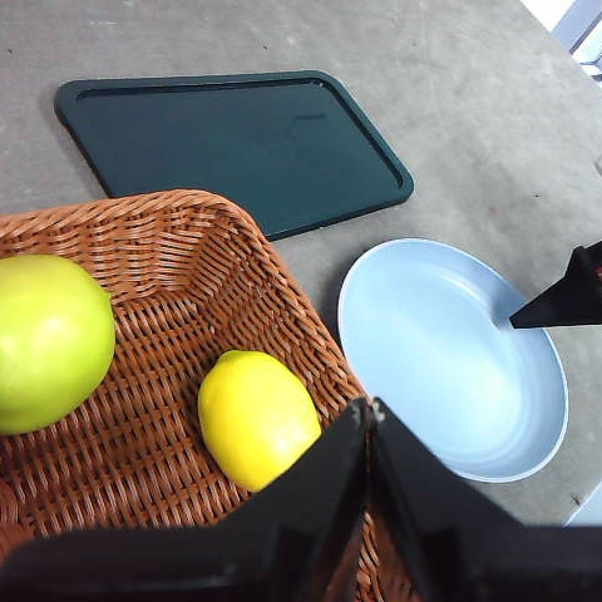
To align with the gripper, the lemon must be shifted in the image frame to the right.
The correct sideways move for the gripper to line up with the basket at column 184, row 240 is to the left.
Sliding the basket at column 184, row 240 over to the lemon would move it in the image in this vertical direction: down.
